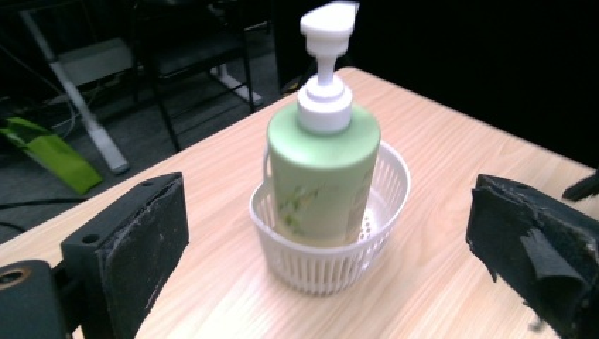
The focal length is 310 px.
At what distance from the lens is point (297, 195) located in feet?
0.71

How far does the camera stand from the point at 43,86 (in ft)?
5.13

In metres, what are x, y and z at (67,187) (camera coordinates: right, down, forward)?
(-0.994, 0.079, 1.305)

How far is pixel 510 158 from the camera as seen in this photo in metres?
0.46

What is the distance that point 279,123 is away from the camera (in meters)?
0.21

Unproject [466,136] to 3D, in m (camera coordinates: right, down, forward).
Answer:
(0.275, -0.053, 0.496)

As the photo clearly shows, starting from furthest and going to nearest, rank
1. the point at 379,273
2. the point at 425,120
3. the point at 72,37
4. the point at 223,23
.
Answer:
the point at 72,37
the point at 223,23
the point at 425,120
the point at 379,273

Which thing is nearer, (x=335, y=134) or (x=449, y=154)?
(x=335, y=134)

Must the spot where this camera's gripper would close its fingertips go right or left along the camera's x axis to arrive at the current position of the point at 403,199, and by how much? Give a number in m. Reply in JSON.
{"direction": "right", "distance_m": 0.084}

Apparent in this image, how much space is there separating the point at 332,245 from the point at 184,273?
0.587ft

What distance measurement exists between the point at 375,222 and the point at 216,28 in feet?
4.02

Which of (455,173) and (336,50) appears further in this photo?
(455,173)

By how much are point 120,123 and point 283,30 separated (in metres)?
0.96

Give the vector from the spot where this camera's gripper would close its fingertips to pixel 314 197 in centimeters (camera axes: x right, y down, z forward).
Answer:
(0.1, 1.3, 10.0)

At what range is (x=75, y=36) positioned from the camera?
156.9cm

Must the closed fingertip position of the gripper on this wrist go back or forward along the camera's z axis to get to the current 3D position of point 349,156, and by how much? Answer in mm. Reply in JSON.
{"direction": "forward", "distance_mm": 83}

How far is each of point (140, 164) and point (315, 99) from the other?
1366 millimetres

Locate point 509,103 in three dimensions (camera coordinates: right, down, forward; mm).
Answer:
(788, -243, 1131)

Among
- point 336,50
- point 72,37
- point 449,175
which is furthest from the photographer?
point 72,37

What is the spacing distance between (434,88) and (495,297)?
1.18 metres

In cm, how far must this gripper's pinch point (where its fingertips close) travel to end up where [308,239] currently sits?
15.2

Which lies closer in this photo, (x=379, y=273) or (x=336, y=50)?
(x=336, y=50)

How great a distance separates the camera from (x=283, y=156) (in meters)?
0.20

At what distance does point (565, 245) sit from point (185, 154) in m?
0.48

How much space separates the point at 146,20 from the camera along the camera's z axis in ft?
3.20

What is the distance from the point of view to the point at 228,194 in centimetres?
41.7

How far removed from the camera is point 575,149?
3.463 feet
